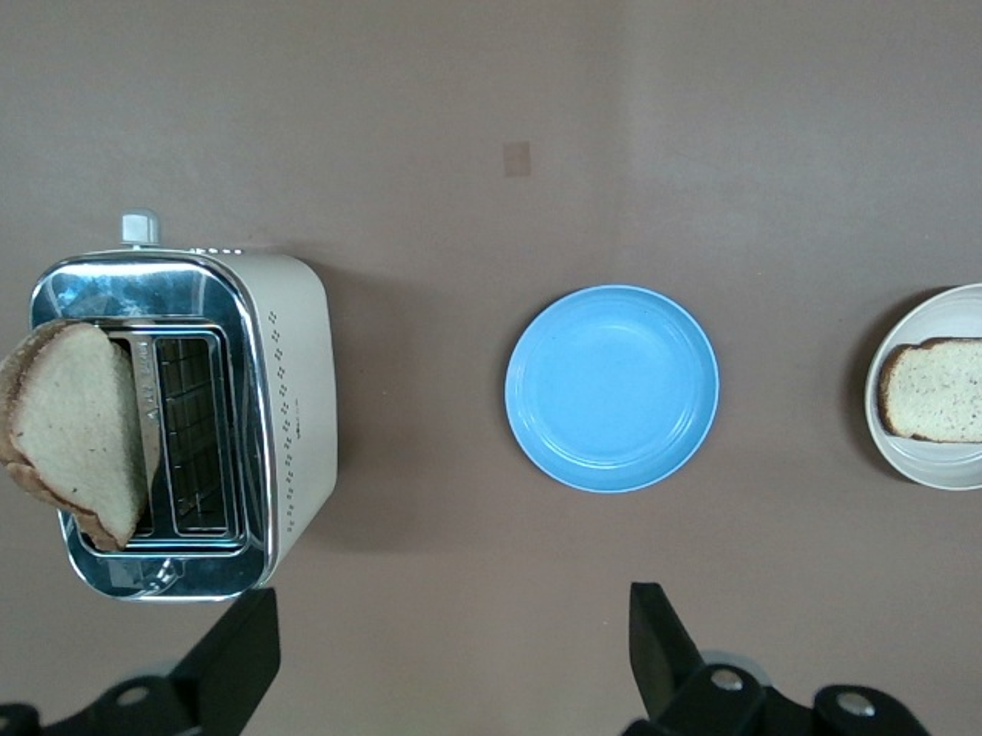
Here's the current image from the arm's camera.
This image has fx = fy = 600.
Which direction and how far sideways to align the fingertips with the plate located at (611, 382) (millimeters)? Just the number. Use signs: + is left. -120
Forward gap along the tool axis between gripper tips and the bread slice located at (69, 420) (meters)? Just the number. 0.193
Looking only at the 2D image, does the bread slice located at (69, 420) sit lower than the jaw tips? No.
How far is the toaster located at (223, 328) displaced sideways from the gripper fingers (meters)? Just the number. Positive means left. 0.167
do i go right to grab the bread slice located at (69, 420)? No.
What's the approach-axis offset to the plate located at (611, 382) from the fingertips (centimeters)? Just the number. 40.6
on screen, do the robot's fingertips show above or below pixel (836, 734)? Above.
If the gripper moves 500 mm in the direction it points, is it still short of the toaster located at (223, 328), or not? No.
